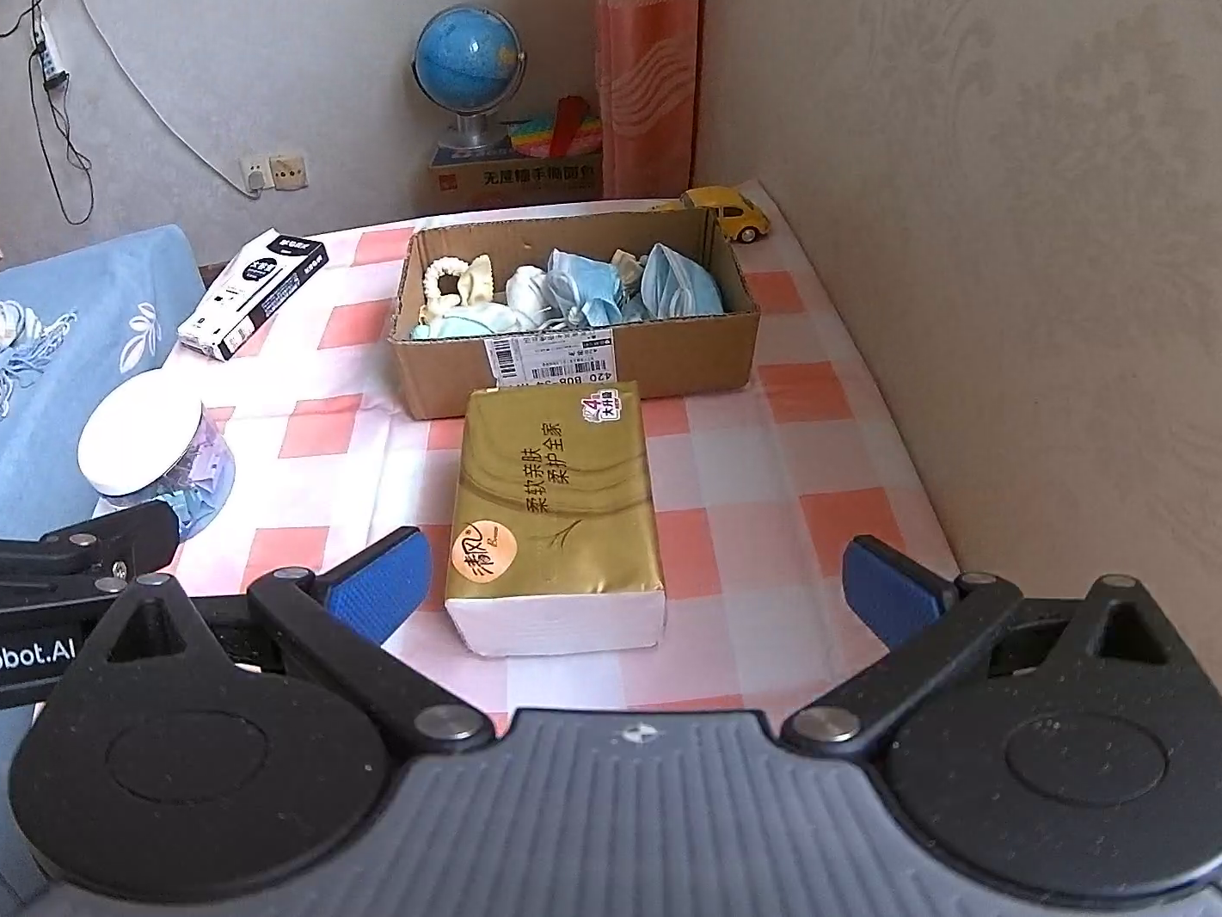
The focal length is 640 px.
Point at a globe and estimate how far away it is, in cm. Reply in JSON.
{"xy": [468, 57], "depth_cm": 103.2}
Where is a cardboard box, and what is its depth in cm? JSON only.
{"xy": [706, 352], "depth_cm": 40.7}
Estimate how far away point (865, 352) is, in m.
0.466
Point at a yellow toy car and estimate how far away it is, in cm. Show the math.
Pixel: (745, 224)
Opposite edges: (683, 193), (769, 231)
Size in the image = √((769 - 683)² + (231 - 193)²) = 94 px
True size ≈ 8.7 cm
Distance from the camera = focal length × true size / size in the image = 640 × 8.7 / 94 = 59.2 cm
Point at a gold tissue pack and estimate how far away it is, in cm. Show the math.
Pixel: (554, 526)
Opposite edges: (452, 524), (654, 514)
Size in the image = √((654 - 452)² + (524 - 514)²) = 202 px
True size ≈ 9.5 cm
Distance from the camera = focal length × true size / size in the image = 640 × 9.5 / 202 = 30.1 cm
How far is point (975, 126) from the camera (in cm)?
29.4
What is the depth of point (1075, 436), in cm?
24.3
